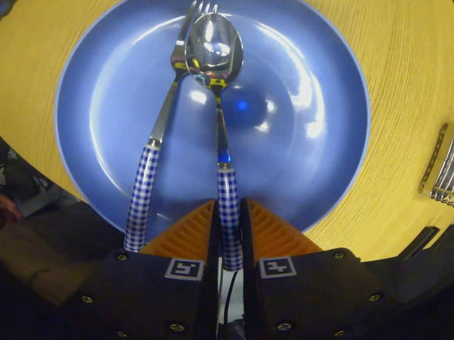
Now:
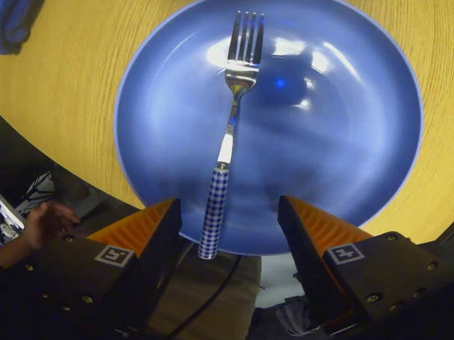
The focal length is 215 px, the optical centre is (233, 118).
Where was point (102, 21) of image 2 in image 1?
[75, 4]
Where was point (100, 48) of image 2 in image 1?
[66, 29]
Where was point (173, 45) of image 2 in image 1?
[129, 27]
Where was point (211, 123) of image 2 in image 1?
[151, 108]
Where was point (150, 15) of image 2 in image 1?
[119, 2]
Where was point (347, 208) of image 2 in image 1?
[291, 211]
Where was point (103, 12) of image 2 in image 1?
out of view
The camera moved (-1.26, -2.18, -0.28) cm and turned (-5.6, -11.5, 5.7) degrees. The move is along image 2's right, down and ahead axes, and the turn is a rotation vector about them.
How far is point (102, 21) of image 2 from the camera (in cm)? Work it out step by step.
In image 1: (75, 4)
Lens distortion: too large to triangulate
Estimated depth ≈ 15.5 cm
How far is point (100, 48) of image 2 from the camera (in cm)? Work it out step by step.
In image 1: (66, 29)
Lens distortion: too large to triangulate
Estimated depth ≈ 16.1 cm
